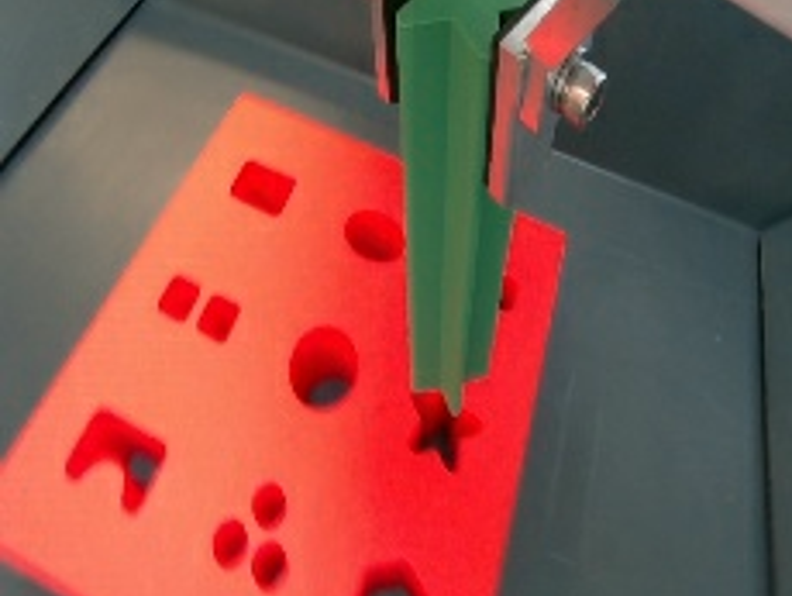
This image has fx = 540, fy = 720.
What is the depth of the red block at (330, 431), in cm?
26.5
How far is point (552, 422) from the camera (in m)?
0.33
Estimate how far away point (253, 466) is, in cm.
25.3
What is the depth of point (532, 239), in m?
0.33
